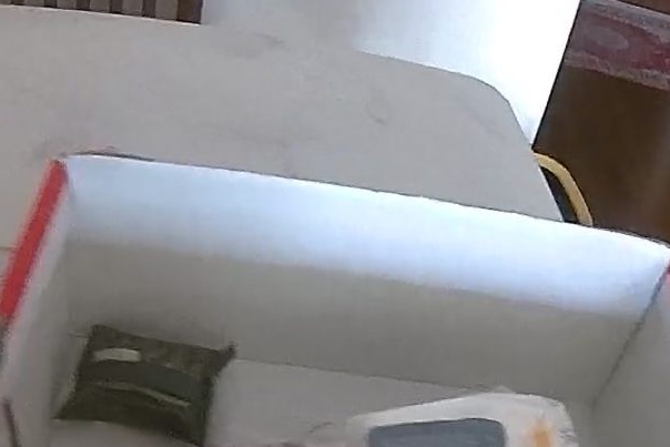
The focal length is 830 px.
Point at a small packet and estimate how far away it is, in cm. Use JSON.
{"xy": [136, 382], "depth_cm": 35.8}
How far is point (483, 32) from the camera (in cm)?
126.3
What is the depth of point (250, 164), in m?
0.521
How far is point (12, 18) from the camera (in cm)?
63.8
